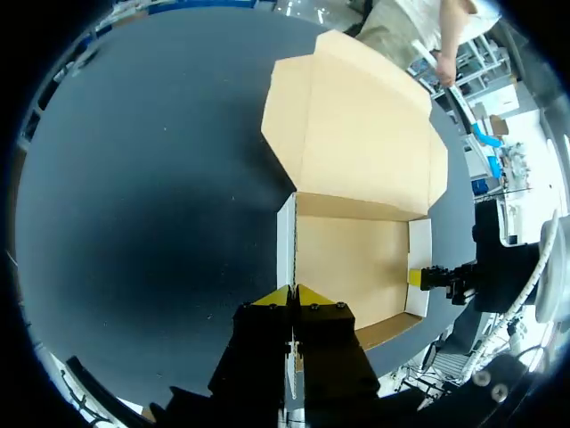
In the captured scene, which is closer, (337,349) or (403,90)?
(337,349)

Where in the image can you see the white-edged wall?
[287, 237]

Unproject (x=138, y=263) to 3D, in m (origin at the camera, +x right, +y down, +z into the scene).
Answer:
(-0.139, 0.038, 0.123)

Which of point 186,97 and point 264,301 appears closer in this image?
point 264,301

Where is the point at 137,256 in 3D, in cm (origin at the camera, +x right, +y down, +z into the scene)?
(-14.0, 3.2, 12.3)

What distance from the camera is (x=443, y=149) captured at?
0.188 metres

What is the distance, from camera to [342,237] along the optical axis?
0.198 m

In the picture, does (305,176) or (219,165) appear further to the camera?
(219,165)

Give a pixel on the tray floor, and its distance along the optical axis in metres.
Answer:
(353, 264), 0.200 metres

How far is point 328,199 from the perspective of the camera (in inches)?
6.05

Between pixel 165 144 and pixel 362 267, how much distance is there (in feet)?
0.819

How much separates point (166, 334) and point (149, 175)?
0.152 metres

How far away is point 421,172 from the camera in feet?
0.599

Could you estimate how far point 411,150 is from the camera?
0.557 ft

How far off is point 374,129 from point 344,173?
2.24 inches

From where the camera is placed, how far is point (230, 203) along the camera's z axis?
159 mm

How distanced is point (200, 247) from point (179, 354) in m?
0.117

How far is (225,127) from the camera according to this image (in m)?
0.163

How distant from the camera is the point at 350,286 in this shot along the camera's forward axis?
19.7cm
